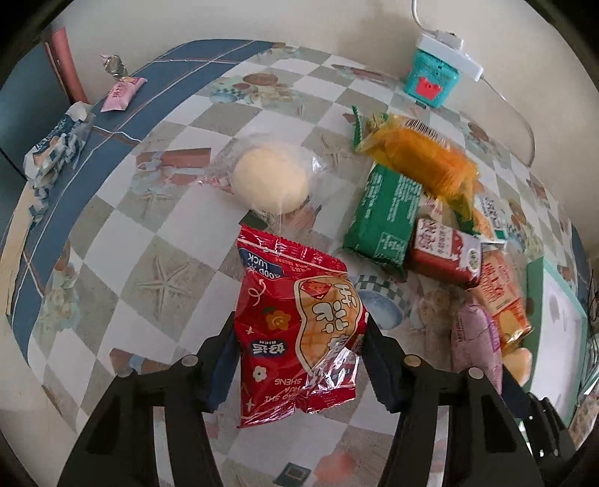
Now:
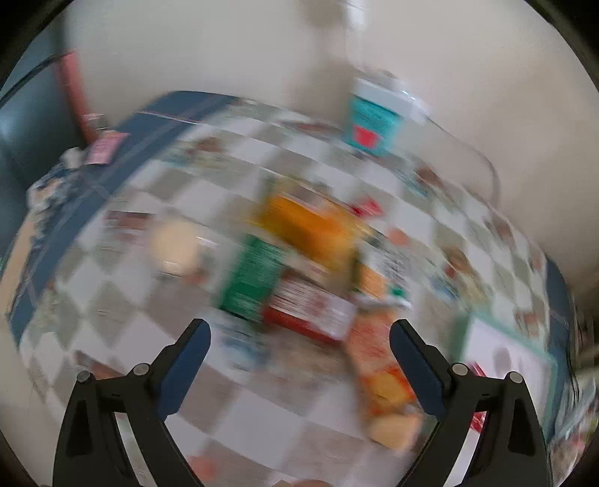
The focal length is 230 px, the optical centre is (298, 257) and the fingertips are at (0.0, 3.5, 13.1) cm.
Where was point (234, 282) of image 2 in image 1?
[374, 220]
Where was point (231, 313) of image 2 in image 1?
[374, 259]
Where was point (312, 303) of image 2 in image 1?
[454, 243]
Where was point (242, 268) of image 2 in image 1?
[381, 202]
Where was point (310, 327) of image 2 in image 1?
[459, 267]
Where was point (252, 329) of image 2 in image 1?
[388, 278]
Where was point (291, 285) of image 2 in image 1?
[428, 224]
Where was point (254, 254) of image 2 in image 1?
[394, 187]
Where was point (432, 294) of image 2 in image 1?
[509, 240]
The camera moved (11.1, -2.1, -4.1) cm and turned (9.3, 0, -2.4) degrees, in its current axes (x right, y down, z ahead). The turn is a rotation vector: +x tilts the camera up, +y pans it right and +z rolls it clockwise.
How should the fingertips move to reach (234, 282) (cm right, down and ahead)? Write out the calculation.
Match in image 1: (374, 220)
Lens distortion: small
With the camera's turn undone = (374, 220) rotated by (-9.3, 0, 2.4) degrees = (374, 261)
Parallax in x = 374 - 234 = 140 px
Pixels from centre = 374 - 298 = 76 px
Depth = (focal length * move right - pixels from centre * move ahead) / parallax = (230 * 11.1 - 76 * (-4.1)) / 140 = (2553 - (-311.6)) / 140 = 2864.6 / 140 = 20.5 cm
Right of the camera = (x - centre x) * depth / focal length = (234 - 298) * 20.5 / 230 = -5.7 cm
Down from the camera = (y - centre y) * depth / focal length = (282 - 257) * 20.5 / 230 = 2.2 cm
From the fingertips = (right, down, depth) - fingertips = (-5.7, 2.2, 20.5) - (0.0, 3.5, 13.1) = (-5.7, -1.3, 7.4) cm
Is that point where the fingertips would close? no
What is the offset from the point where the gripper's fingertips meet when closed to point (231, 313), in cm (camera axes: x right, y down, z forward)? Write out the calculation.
Match in image 1: (374, 259)
Lens distortion: small
With the camera's turn undone = (374, 259) rotated by (-9.3, 0, 2.4) degrees = (374, 300)
Parallax in x = 374 - 231 = 143 px
Pixels from centre = 374 - 298 = 76 px
Depth = (focal length * move right - pixels from centre * move ahead) / parallax = (230 * 11.1 - 76 * (-4.1)) / 143 = (2553 - (-311.6)) / 143 = 2864.6 / 143 = 20.0 cm
Right of the camera: about -6.1 cm
Down from the camera: about 5.1 cm
From the fingertips = (right, down, depth) - fingertips = (-6.1, 5.1, 20.0) - (0.0, 3.5, 13.1) = (-6.1, 1.6, 6.9) cm
Is that point where the fingertips would close? no
